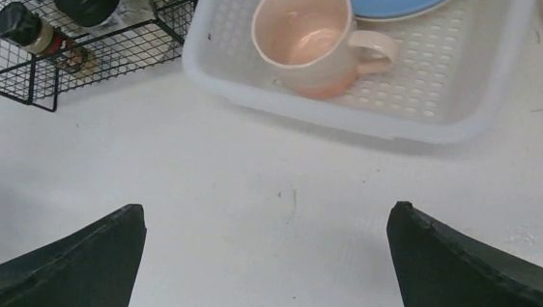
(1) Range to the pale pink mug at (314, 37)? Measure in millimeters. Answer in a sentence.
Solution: The estimated depth of the pale pink mug at (314, 37) from the camera is 444 mm.
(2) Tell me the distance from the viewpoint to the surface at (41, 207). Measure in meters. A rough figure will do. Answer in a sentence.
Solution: Looking through the camera, the surface at (41, 207) is about 0.54 m away.
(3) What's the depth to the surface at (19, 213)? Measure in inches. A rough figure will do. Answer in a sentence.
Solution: The camera sees the surface at (19, 213) at a depth of 22 in.
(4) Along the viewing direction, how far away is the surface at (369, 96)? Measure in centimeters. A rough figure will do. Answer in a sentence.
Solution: In this image, the depth of the surface at (369, 96) is roughly 41 cm.
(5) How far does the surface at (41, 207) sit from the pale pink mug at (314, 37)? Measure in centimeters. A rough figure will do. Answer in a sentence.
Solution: The pale pink mug at (314, 37) and the surface at (41, 207) are 41 cm apart.
